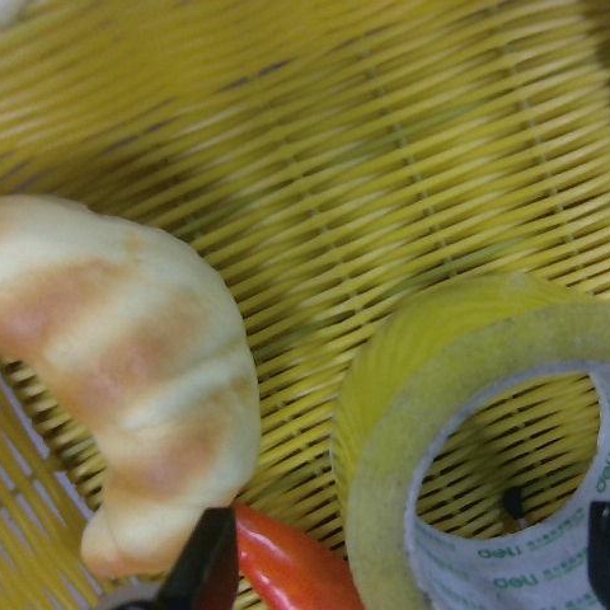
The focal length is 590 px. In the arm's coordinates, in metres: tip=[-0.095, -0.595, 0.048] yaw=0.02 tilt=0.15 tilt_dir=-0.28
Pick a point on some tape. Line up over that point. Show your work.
Tape: at (470, 339)
Where the gripper would land: (408, 519)
Error right in the image ≈ 0.012 m
Error up in the image ≈ 0.052 m
Image right, in the arm's axes = (cos(yaw), sin(yaw)) = (cos(0.02), sin(0.02)) = (1.000, 0.020)
Image up, in the arm's axes = (-sin(yaw), cos(yaw)) = (-0.020, 1.000)
Move = error right × image right + error up × image up = 0.012 × (1.000, 0.020) + 0.052 × (-0.020, 1.000) = (0.011, 0.052) m
New position = tip + move = (-0.095, -0.595) + (0.011, 0.052) = (-0.084, -0.543) m
Length of the move = √(0.011² + 0.052²) = 0.053 m
Lined up before the move (within 0.02 m)? 0.053 ≥ 0.02, so no
